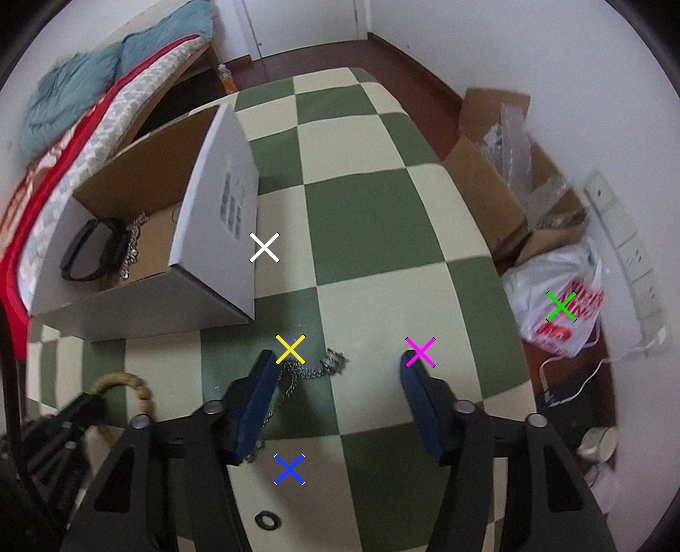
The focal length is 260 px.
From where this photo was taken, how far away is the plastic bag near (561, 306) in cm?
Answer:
38.5 centimeters
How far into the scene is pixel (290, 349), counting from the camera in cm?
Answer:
13.5 centimeters
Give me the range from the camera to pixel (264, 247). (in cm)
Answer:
16.0 centimeters
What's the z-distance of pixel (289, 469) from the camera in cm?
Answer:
11.0 centimeters
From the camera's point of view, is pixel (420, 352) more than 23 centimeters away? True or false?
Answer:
false
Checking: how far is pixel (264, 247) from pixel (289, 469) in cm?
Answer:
13.1 centimeters
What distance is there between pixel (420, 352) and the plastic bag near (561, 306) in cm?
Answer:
48.3 centimeters
